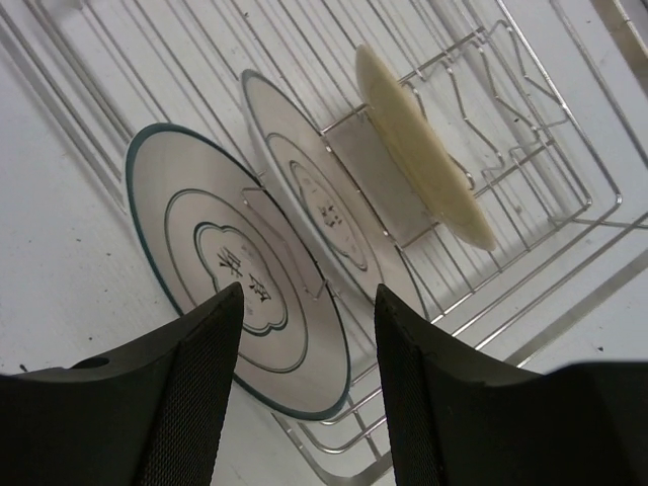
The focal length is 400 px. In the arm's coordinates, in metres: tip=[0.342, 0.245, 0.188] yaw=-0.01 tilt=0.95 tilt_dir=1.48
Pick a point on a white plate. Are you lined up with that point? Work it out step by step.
White plate: pixel (213, 230)
Spot straight below the gripper: (293, 282)
Gap right in the image: about -0.048 m
Gap up in the image: about 0.031 m
Image right, in the arm's axes = (cos(yaw), sin(yaw)) = (cos(-0.01), sin(-0.01)) = (1.000, -0.010)
Image up, in the arm's axes = (-sin(yaw), cos(yaw)) = (0.010, 1.000)
Move = gap right * image right + gap up * image up = -0.048 * (1.000, -0.010) + 0.031 * (0.010, 1.000) = (-0.048, 0.031) m
New position = tip + move = (0.342, 0.245) + (-0.048, 0.031) = (0.294, 0.276) m
Length of the move = sqrt((-0.048)^2 + 0.031^2) = 0.057 m
Lined up (within 0.02 m)? 0.057 >= 0.02, so no
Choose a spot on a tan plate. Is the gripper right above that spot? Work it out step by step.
Tan plate: pixel (415, 147)
Spot straight below the gripper: (293, 282)
Gap right in the image: about 0.055 m
Gap up in the image: about 0.071 m
Image right, in the arm's axes = (cos(yaw), sin(yaw)) = (cos(-0.01), sin(-0.01)) = (1.000, -0.010)
Image up, in the arm's axes = (-sin(yaw), cos(yaw)) = (0.010, 1.000)
Move = gap right * image right + gap up * image up = 0.055 * (1.000, -0.010) + 0.071 * (0.010, 1.000) = (0.056, 0.070) m
New position = tip + move = (0.342, 0.245) + (0.056, 0.070) = (0.398, 0.315) m
Length of the move = sqrt(0.056^2 + 0.070^2) = 0.090 m
Lined up (within 0.02 m)? 0.090 >= 0.02, so no
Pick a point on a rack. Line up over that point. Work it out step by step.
Rack: pixel (113, 68)
Spot straight below the gripper: (293, 282)
Gap right in the image: about -0.142 m
Gap up in the image: about 0.165 m
Image right, in the arm's axes = (cos(yaw), sin(yaw)) = (cos(-0.01), sin(-0.01)) = (1.000, -0.010)
Image up, in the arm's axes = (-sin(yaw), cos(yaw)) = (0.010, 1.000)
Move = gap right * image right + gap up * image up = -0.142 * (1.000, -0.010) + 0.165 * (0.010, 1.000) = (-0.140, 0.166) m
New position = tip + move = (0.342, 0.245) + (-0.140, 0.166) = (0.202, 0.411) m
Length of the move = sqrt((-0.140)^2 + 0.166^2) = 0.217 m
Lined up already (within 0.02 m)? 0.217 >= 0.02, so no
